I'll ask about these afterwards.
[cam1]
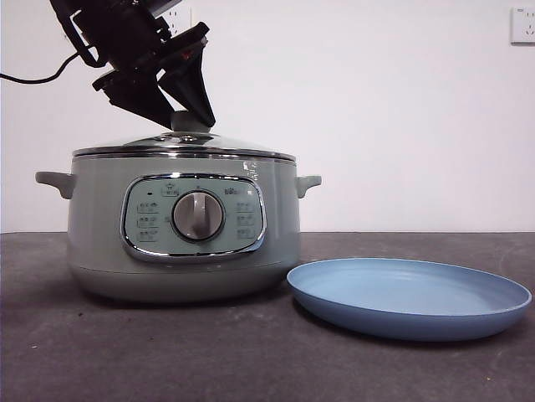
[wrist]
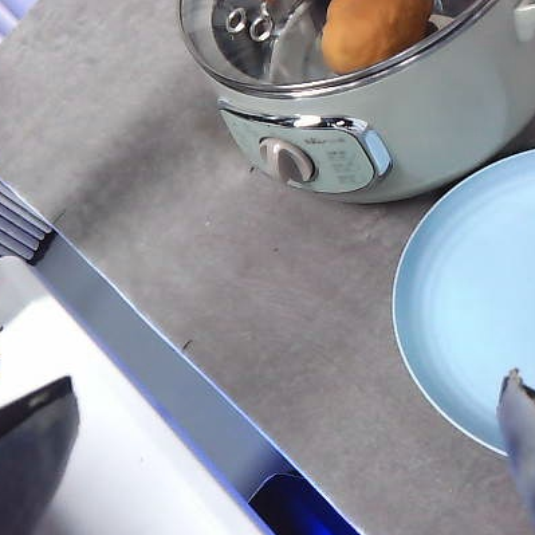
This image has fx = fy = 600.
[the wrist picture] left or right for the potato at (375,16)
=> right
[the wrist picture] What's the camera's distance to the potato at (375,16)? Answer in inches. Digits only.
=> 15.2
